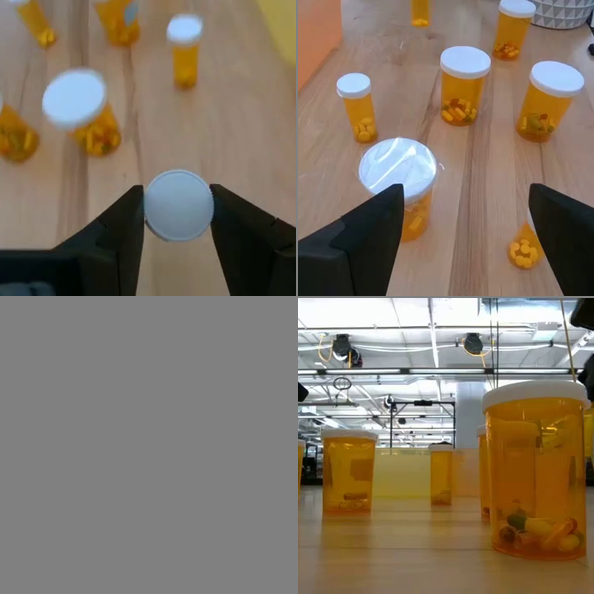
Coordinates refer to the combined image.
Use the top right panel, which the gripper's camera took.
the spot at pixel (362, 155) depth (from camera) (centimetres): 23.9
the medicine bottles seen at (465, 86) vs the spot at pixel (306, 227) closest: spot at pixel (306, 227)
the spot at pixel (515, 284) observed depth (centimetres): 17.6
